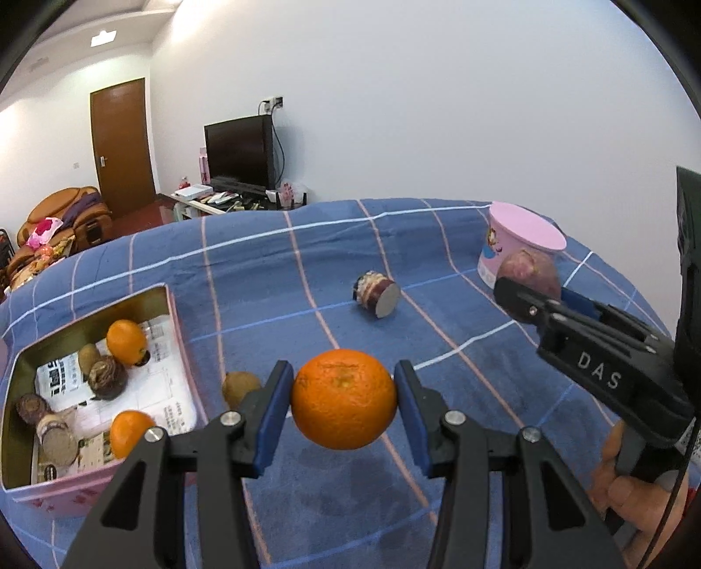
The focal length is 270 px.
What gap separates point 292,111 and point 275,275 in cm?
139.4

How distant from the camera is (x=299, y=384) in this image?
0.106 metres

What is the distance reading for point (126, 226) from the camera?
248.6 cm

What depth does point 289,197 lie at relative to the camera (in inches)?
52.05

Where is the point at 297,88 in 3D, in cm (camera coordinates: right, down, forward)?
(-24.1, -113.0, 108.8)

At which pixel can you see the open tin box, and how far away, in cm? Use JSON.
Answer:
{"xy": [173, 315], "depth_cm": 16.6}

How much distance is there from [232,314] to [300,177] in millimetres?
1353

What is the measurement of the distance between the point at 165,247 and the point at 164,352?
111 millimetres

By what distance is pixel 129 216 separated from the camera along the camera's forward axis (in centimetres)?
277.0

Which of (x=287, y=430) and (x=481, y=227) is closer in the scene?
(x=287, y=430)

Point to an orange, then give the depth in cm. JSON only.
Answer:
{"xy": [344, 399], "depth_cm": 9.6}

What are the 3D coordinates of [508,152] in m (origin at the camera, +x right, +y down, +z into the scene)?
(0.582, -0.519, 0.702)

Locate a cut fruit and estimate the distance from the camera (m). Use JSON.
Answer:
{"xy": [378, 296], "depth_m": 0.221}

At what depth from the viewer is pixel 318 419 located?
95mm

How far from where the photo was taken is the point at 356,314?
0.240 m

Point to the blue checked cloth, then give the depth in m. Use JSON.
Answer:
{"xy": [272, 272], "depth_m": 0.253}

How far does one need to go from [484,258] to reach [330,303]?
0.626 feet

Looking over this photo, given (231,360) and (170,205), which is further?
(170,205)

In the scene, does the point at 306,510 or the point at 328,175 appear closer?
the point at 306,510

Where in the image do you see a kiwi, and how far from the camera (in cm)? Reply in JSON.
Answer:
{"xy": [239, 388], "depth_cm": 15.0}

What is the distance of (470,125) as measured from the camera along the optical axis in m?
0.739

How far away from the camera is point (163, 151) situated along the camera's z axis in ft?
8.282
